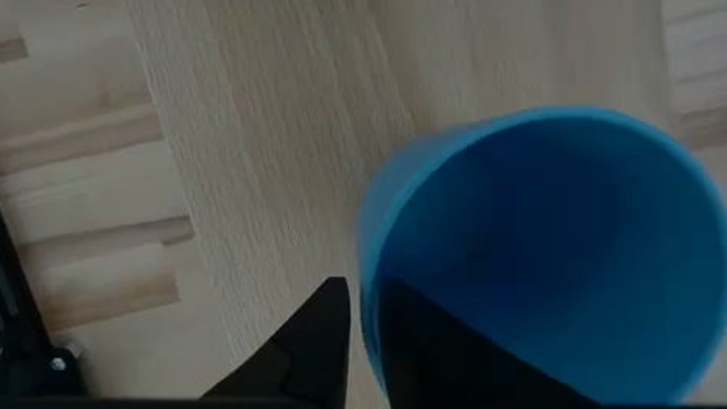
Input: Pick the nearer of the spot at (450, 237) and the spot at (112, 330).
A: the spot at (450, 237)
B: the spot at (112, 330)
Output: A
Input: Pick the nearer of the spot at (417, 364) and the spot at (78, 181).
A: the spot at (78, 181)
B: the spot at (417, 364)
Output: B
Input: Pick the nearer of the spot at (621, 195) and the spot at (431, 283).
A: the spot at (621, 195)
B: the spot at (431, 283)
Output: A
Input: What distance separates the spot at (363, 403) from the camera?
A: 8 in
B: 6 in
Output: A
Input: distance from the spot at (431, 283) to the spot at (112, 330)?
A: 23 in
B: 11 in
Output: B
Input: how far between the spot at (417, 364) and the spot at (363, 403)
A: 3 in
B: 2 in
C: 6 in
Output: C
